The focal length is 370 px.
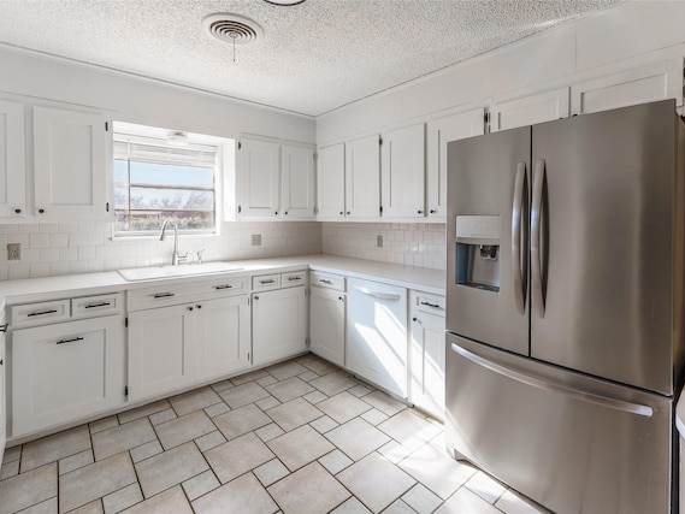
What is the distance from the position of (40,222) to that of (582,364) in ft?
10.4

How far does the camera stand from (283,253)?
4100 mm

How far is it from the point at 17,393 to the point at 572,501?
2921mm

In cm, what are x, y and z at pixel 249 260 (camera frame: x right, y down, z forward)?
(-94, 4, 374)

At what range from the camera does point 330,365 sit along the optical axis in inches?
134

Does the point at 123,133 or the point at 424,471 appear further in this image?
the point at 123,133

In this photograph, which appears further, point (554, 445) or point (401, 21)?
point (401, 21)

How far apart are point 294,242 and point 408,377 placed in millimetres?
2143

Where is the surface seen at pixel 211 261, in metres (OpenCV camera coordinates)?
(-1.25, 0.05, 3.52)

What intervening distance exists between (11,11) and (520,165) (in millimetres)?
2670

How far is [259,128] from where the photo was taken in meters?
3.49

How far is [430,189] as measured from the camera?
9.02 ft

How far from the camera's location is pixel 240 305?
3.07 metres

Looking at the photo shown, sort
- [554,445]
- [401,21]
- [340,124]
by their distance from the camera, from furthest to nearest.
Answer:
[340,124] → [401,21] → [554,445]

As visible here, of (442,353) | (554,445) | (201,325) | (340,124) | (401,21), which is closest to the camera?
(554,445)

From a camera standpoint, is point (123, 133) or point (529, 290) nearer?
point (529, 290)

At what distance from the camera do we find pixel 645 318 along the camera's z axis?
1.35 metres

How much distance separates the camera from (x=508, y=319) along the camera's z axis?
5.73ft

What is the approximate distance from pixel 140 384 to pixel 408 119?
2792mm

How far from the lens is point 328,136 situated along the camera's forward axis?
374 cm

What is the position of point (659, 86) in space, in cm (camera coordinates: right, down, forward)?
(147, -79, 169)

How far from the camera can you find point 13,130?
2.31 meters

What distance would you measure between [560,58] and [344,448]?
2.56 metres
